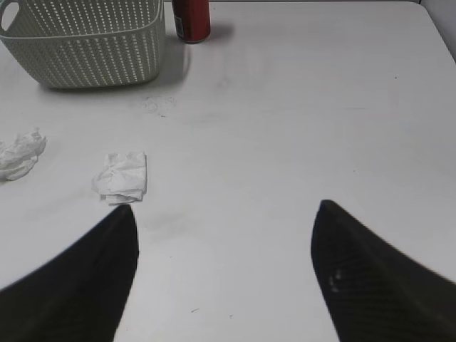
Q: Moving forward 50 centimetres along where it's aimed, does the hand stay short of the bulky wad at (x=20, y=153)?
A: No
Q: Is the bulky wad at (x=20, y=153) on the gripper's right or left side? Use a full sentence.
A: The lateral correction needed for the bulky wad at (x=20, y=153) is to the left.
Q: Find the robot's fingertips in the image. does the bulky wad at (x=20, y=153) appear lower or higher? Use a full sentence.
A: In the image, the bulky wad at (x=20, y=153) appears higher than the robot's fingertips.
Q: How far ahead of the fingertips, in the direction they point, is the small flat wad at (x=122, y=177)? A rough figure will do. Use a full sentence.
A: Looking down the gripper's axis, the fingertips are behind the small flat wad at (x=122, y=177) by 24 centimetres.
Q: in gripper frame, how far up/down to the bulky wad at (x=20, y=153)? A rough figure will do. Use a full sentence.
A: The up/down move of the end effector in its own frame that lines it up with the bulky wad at (x=20, y=153) is 9 centimetres down.
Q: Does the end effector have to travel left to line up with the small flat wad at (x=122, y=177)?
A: Yes
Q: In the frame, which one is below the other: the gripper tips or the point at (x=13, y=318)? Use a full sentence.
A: In the frame, the point at (x=13, y=318) is below the gripper tips.
